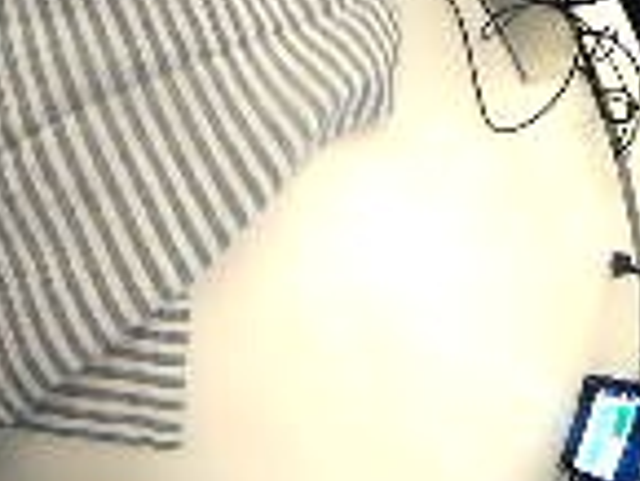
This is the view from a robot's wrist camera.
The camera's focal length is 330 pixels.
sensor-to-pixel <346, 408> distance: 193 mm
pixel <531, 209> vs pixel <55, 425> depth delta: 166 mm
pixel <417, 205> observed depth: 222 mm
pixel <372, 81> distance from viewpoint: 193 mm
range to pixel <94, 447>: 132 mm
